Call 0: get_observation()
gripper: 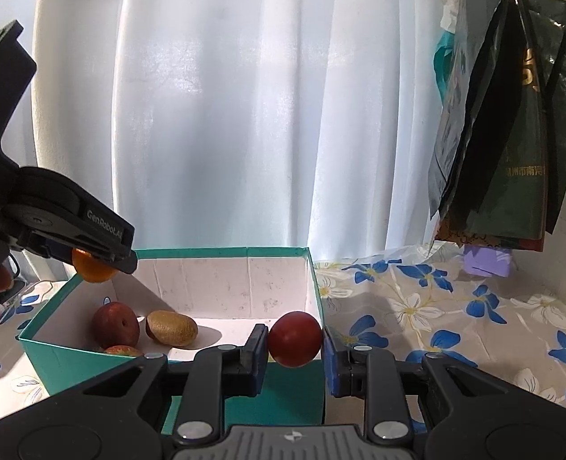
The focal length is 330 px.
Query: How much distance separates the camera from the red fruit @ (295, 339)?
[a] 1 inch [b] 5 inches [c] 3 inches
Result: [b]
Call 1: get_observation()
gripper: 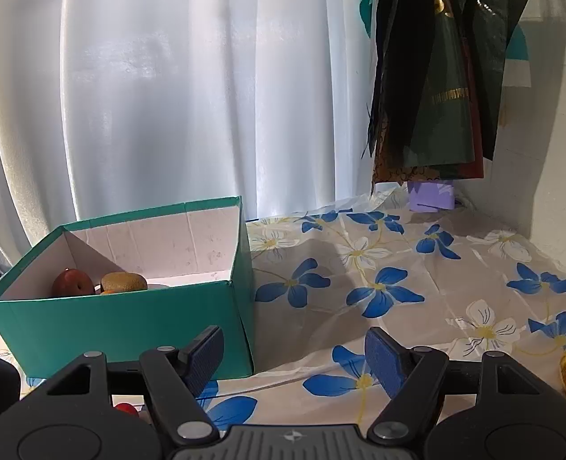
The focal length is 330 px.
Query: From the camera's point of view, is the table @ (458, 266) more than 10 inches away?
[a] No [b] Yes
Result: [b]
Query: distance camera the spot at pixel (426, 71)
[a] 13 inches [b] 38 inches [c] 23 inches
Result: [a]
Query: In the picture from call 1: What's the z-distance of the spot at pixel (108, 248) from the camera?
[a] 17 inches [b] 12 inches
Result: [a]
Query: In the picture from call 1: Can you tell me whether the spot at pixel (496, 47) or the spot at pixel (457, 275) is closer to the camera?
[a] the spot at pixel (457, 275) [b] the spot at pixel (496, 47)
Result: [b]
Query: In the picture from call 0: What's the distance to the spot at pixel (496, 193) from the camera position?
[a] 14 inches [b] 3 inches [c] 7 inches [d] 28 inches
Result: [a]
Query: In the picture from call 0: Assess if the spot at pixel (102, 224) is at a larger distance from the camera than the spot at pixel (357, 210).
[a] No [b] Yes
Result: [a]
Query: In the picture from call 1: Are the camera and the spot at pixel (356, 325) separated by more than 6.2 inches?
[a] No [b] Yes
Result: [b]
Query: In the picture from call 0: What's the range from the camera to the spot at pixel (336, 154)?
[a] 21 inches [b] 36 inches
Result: [a]
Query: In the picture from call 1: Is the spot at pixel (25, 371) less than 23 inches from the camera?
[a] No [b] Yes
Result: [b]
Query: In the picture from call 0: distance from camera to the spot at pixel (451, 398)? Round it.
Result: 2 inches.
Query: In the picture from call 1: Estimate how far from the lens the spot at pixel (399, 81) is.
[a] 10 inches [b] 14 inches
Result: [b]
